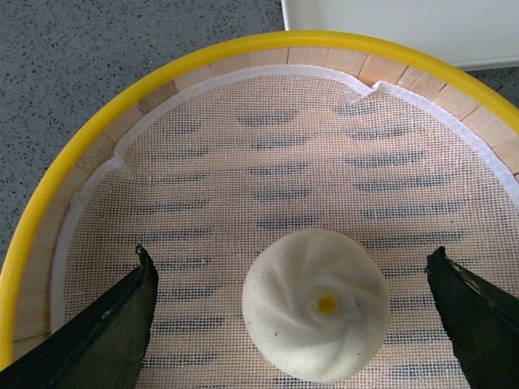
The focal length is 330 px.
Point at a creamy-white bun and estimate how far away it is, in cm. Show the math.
Position in the image: (316, 299)
Edge pixels: (262, 252), (370, 359)
Apparent span = √((370 - 262)² + (359 - 252)²) = 152 px
Real span ≈ 5.3 cm
Depth = focal length · real span / apparent span = 330 · 5.3 / 152 = 11.5 cm
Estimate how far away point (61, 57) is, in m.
0.209
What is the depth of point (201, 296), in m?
0.143
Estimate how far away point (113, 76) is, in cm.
20.4
